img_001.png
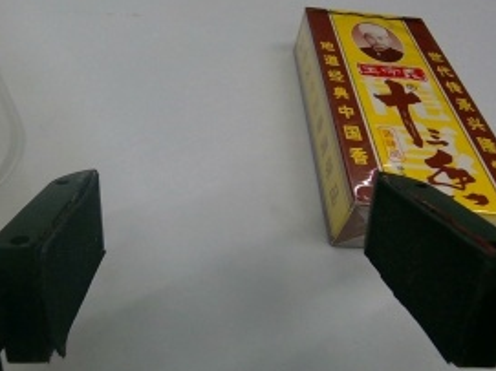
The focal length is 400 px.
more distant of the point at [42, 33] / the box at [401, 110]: point at [42, 33]
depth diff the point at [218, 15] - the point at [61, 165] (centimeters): 8.5
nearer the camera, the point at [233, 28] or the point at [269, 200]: point at [269, 200]
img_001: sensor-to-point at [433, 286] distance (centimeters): 8.1
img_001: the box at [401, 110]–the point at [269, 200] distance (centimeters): 5.8
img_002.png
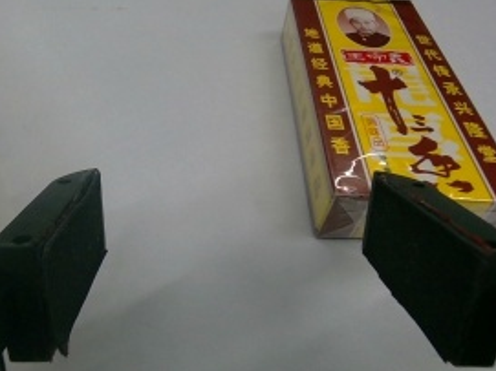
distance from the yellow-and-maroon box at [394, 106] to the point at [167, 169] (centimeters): 8.4
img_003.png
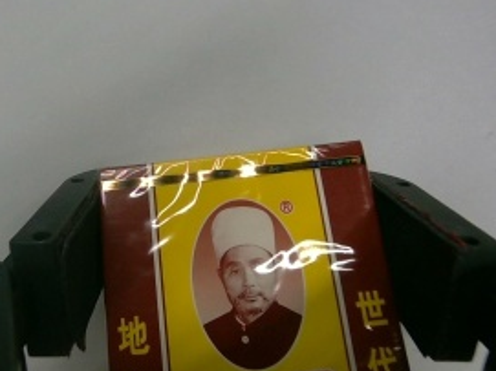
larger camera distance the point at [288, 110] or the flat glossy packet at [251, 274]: point at [288, 110]
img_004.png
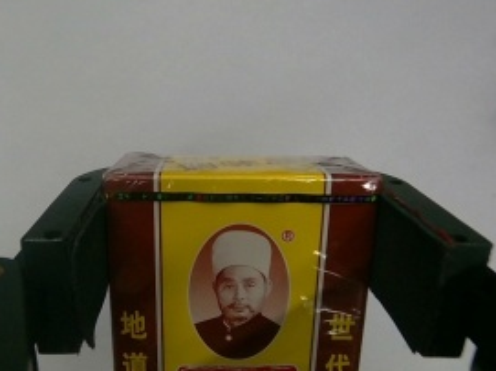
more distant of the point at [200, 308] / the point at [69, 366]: point at [69, 366]
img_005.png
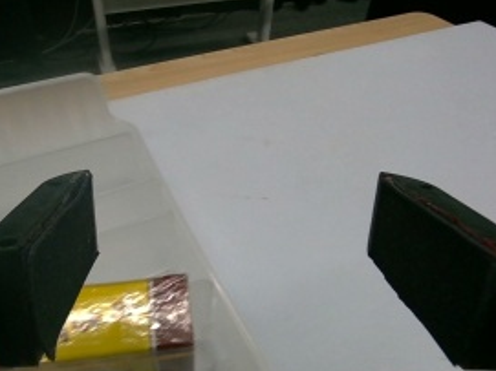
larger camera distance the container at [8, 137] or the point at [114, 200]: point at [114, 200]
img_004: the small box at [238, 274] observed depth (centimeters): 8.1
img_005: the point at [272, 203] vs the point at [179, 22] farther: point at [179, 22]
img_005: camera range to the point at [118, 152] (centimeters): 27.3
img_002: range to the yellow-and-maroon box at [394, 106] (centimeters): 14.5
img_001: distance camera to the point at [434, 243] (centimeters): 8.0
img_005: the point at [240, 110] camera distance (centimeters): 40.0
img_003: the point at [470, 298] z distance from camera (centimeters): 6.9
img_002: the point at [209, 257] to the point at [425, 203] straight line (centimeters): 6.7
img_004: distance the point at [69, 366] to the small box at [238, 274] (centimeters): 11.4
